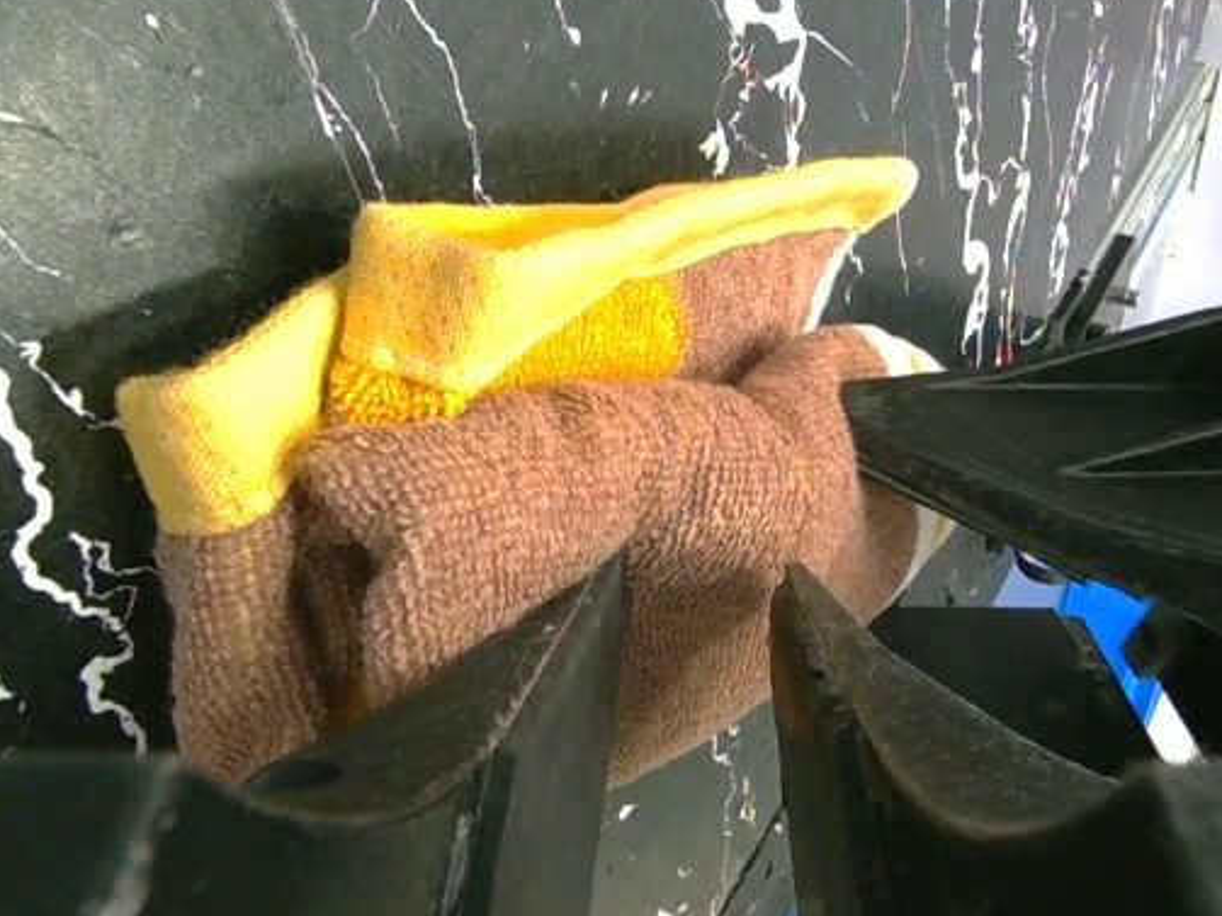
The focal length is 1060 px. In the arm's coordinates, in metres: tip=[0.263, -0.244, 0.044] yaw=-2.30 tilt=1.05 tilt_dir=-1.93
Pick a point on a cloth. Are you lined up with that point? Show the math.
Cloth: pixel (533, 397)
Where the gripper would land if lowered vertically: (683, 575)
Offset right in the image: about -0.016 m
Offset up in the image: about 0.033 m
Image right, in the arm's axes = (cos(yaw), sin(yaw)) = (cos(-2.30), sin(-2.30)) = (-0.666, -0.746)
Image up, in the arm's axes = (-sin(yaw), cos(yaw)) = (0.746, -0.666)
Move = offset right * image right + offset up * image up = -0.016 * (-0.666, -0.746) + 0.033 * (0.746, -0.666) = (0.035, -0.010) m
Goal = tip + move = (0.263, -0.244) + (0.035, -0.010) = (0.298, -0.254) m
Distance to move = sqrt(0.035^2 + (-0.010)^2) = 0.036 m
Lined up (within 0.02 m)? 0.036 >= 0.02, so no
